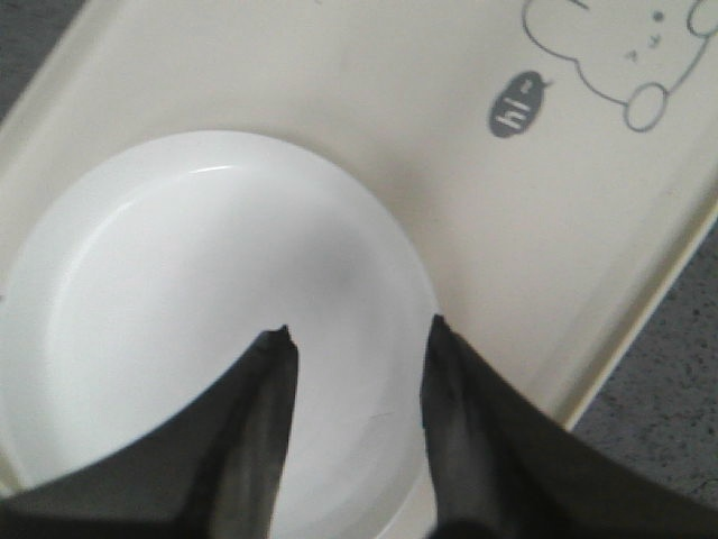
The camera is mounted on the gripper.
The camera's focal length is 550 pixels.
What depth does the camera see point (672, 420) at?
20.6 centimetres.

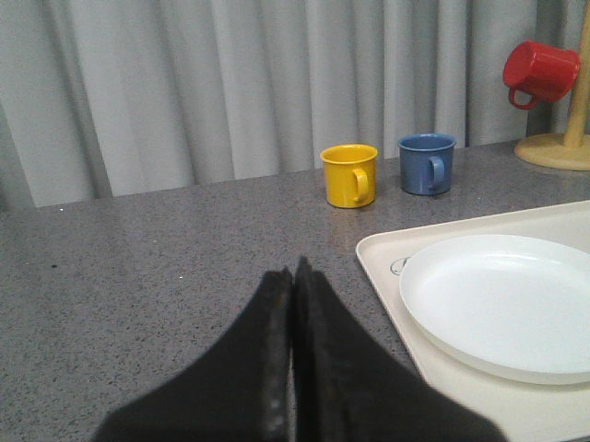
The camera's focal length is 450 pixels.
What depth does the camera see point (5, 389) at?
36.0 centimetres.

